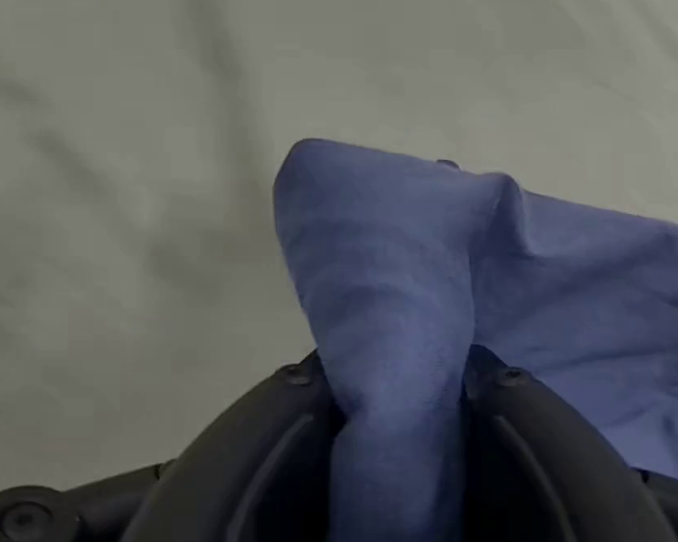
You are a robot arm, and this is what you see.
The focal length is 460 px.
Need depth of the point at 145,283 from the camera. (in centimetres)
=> 15.9 centimetres.
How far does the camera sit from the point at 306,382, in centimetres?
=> 9.8 centimetres.
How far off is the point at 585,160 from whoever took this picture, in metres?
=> 0.194 metres.
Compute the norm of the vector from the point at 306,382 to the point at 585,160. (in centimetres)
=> 17.4 centimetres.
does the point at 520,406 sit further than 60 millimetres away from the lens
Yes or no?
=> Yes.
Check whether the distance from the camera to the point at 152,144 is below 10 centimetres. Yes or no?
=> No.
